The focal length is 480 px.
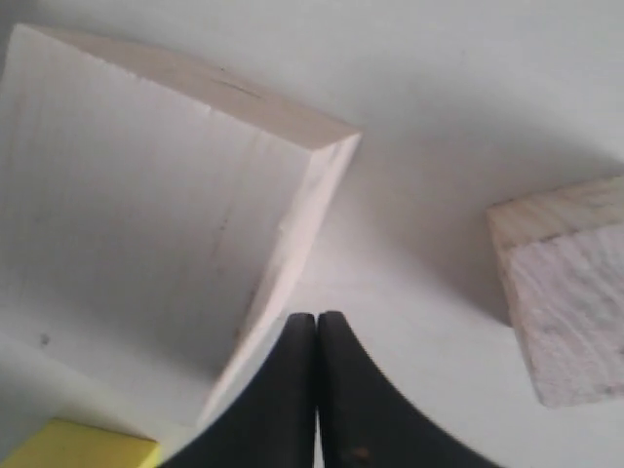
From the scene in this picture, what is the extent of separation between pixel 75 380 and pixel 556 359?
216mm

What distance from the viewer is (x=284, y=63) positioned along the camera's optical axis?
180 mm

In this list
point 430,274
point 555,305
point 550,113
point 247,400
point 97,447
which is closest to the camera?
point 247,400

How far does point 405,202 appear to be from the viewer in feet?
0.593

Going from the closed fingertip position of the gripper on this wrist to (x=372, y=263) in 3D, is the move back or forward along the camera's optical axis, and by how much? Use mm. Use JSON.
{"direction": "forward", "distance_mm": 69}

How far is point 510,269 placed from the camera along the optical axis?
12.9 cm

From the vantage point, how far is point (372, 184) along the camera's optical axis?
18.2 cm

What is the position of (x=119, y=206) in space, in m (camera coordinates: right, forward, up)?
(-0.046, 0.116, 0.002)

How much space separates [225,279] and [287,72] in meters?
0.097

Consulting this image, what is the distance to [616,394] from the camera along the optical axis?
0.127 metres

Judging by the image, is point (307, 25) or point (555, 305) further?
point (307, 25)

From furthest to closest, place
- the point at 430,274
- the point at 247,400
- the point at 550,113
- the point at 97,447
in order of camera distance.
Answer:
the point at 97,447, the point at 430,274, the point at 550,113, the point at 247,400

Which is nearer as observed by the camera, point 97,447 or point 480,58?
point 480,58

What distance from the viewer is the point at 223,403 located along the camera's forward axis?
220 mm

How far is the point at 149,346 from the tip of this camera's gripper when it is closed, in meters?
0.042

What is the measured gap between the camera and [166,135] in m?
0.109

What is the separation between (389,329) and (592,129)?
102 mm

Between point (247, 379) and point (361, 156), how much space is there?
11.2 centimetres

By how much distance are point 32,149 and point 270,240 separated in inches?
2.48

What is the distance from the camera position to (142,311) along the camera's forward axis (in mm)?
121

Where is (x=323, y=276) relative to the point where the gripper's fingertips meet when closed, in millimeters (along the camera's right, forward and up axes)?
(4, 76, 9)

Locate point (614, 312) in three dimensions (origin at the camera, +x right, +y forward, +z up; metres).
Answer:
(0.077, 0.123, -0.024)

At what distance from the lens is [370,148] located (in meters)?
0.180

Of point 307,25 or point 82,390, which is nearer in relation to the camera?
point 307,25

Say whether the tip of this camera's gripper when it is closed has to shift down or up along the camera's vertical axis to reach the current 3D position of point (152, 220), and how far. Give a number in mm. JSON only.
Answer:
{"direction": "up", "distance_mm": 33}

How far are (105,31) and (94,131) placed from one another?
10.3cm

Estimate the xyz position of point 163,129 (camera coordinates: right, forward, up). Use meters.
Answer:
(-0.033, 0.109, 0.020)
